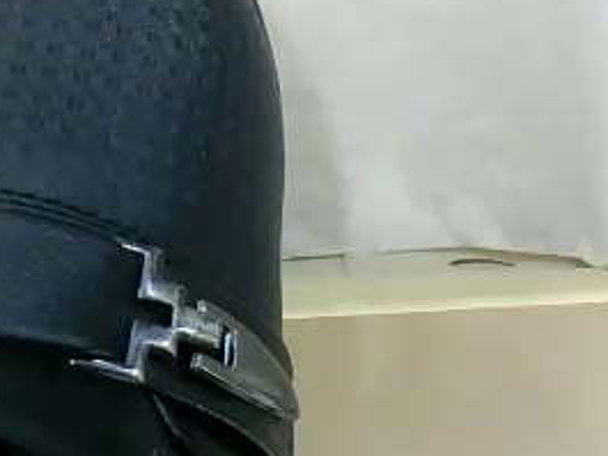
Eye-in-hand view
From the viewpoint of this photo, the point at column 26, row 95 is 4.8 inches away.
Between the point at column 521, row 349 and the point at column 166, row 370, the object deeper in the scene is the point at column 521, row 349.
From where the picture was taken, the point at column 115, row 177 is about 4.9 inches away.
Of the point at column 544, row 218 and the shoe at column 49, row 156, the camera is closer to the shoe at column 49, row 156.
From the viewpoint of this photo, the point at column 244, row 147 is 5.8 inches away.
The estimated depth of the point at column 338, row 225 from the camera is 15.1 inches.
